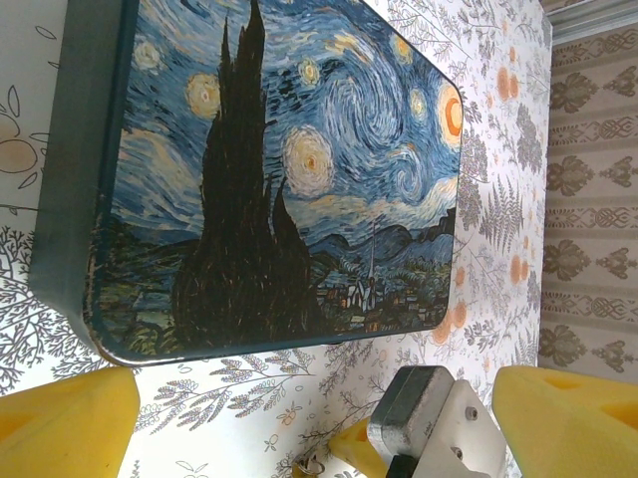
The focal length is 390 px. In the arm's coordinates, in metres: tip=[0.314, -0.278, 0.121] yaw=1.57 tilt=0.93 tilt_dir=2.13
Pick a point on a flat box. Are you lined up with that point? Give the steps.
Flat box: pixel (299, 159)
Where the gripper would land if it went straight down: (253, 357)
Error right in the image ≈ 0.018 m
Error up in the image ≈ 0.059 m
Image right, in the arm's axes = (cos(yaw), sin(yaw)) = (cos(1.57), sin(1.57)) = (0.001, 1.000)
Image up, in the arm's axes = (-sin(yaw), cos(yaw)) = (-1.000, 0.001)
Move = error right × image right + error up × image up = 0.018 × (0.001, 1.000) + 0.059 × (-1.000, 0.001) = (-0.059, 0.018) m
Goal = tip + move = (0.314, -0.278) + (-0.059, 0.018) = (0.255, -0.260) m
Distance to move = √((-0.059)² + 0.018²) = 0.062 m
Lined up (within 0.02 m)? 0.062 ≥ 0.02, so no
